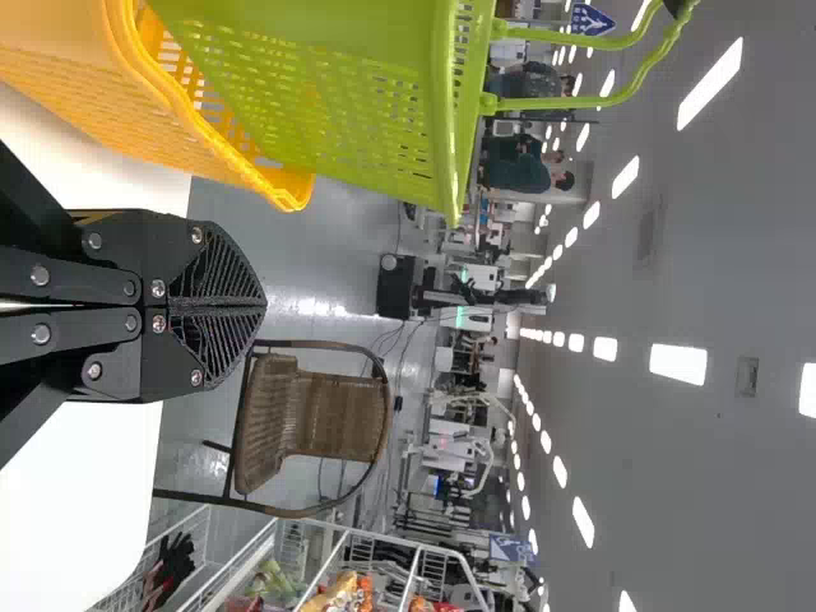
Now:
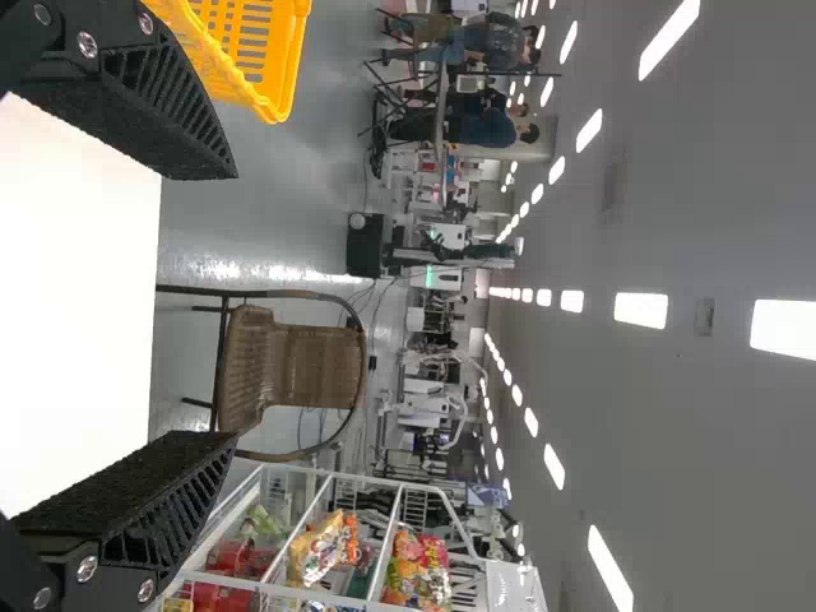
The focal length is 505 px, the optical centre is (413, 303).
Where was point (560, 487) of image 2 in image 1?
[589, 545]
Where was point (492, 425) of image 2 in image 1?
[519, 471]
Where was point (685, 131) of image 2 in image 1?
[726, 183]
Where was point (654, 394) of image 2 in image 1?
[692, 454]
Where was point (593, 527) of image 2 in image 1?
[624, 594]
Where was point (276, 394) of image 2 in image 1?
[296, 443]
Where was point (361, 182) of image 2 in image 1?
[394, 223]
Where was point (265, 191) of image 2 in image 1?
[299, 234]
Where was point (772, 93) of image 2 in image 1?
out of view
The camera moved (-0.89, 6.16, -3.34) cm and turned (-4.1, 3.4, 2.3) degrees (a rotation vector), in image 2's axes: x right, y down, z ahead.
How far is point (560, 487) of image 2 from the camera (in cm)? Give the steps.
In image 1: (589, 545)
Lens distortion: small
Corrected for the turn = (589, 545) rotated by (4.1, -3.4, -2.3) degrees = (560, 492)
Shift in y = 492 - 487 = 5 px, too small to triangulate
Depth: about 650.3 cm
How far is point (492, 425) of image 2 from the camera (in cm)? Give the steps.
In image 1: (519, 471)
Lens distortion: small
Corrected for the turn = (519, 471) rotated by (4.1, -3.4, -2.3) degrees = (492, 427)
Shift in y = 427 - 425 = 2 px, too small to triangulate
Depth: about 942.9 cm
